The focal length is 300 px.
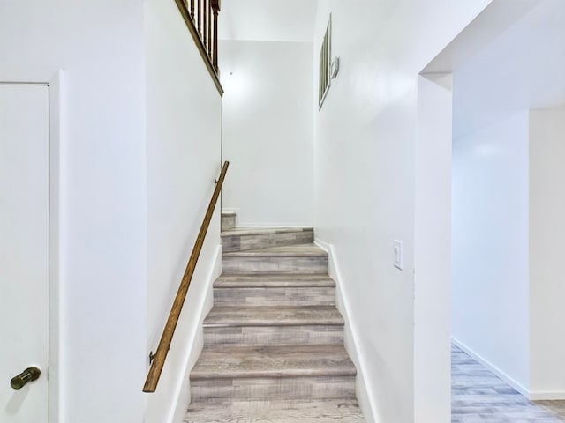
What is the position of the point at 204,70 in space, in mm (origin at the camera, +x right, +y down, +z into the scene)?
(-516, -936, 1955)

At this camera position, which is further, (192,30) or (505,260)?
(505,260)

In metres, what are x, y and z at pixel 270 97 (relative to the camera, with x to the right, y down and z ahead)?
(-0.16, -1.51, 3.90)

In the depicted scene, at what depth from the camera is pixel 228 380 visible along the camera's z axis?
67.1 inches

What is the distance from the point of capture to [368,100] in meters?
1.61

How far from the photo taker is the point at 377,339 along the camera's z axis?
4.75ft

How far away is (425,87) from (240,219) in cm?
307

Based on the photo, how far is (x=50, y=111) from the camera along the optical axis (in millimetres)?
1111

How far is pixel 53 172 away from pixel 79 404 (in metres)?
0.90

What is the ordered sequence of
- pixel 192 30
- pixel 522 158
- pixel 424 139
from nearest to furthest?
pixel 424 139, pixel 192 30, pixel 522 158

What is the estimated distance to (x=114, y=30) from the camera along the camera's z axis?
111 centimetres

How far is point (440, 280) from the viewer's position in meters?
1.07

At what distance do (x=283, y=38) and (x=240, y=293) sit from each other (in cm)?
334

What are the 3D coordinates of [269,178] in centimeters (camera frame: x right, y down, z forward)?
(-17, -44, 390)

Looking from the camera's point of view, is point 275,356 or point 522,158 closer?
point 275,356

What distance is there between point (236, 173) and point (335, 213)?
6.02 ft

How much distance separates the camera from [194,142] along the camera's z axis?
1782 millimetres

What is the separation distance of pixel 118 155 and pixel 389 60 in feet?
3.96

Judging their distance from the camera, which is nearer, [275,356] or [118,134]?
[118,134]

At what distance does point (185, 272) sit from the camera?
4.77ft

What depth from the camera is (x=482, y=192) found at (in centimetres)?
298

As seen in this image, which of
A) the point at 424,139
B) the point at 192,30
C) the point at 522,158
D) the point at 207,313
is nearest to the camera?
the point at 424,139

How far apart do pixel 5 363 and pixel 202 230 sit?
955mm
